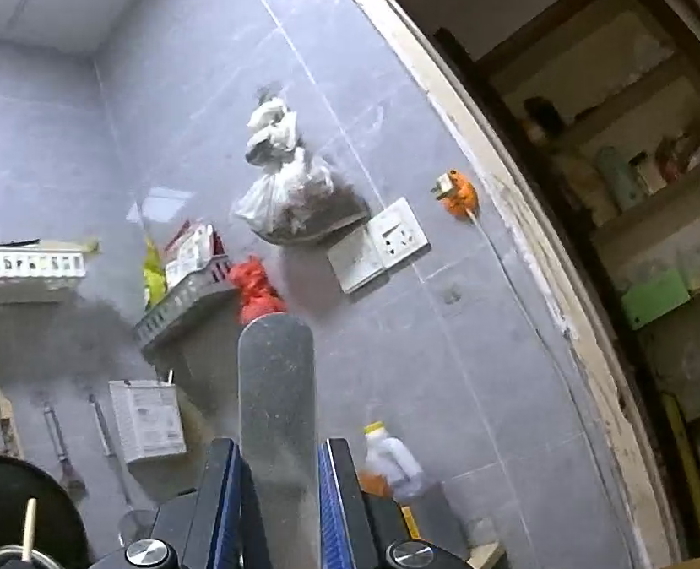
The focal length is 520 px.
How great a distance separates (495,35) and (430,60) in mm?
1402

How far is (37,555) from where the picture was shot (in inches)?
19.35

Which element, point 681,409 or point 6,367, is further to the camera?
point 681,409

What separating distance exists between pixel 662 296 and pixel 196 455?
1558 millimetres

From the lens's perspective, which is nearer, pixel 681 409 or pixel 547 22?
pixel 681 409

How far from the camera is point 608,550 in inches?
24.29

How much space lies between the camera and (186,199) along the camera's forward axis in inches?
43.82

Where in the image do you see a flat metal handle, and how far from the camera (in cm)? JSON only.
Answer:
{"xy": [277, 396], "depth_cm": 13.0}

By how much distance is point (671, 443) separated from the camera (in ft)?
4.123

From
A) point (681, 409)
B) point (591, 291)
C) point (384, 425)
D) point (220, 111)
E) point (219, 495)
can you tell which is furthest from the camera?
point (681, 409)

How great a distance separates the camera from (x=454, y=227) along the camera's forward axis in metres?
0.773

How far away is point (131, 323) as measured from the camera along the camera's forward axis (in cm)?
105.2

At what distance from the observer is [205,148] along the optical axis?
3.529ft

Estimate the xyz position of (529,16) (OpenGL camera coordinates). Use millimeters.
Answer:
(766, 1093, -1845)

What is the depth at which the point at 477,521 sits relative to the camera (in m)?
0.731

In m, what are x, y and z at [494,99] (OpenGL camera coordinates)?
(0.486, 0.605, -1.589)

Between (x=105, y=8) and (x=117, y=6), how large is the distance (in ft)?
0.127

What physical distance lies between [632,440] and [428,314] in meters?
0.363
